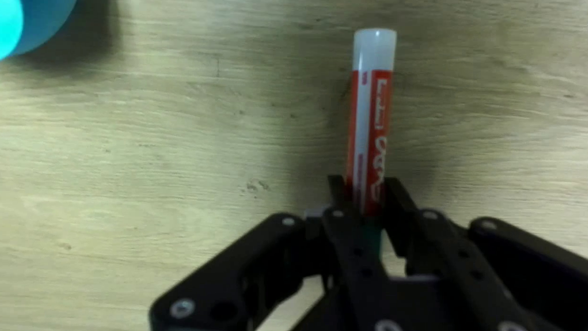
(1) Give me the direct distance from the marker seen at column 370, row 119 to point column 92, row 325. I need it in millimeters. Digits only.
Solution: 331
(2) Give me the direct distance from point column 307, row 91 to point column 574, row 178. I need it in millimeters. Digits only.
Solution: 195
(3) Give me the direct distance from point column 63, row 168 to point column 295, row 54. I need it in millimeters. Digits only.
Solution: 185
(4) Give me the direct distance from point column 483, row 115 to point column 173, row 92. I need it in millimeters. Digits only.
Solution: 202
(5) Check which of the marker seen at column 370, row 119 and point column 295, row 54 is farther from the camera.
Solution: point column 295, row 54
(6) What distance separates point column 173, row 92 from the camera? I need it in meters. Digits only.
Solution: 0.223
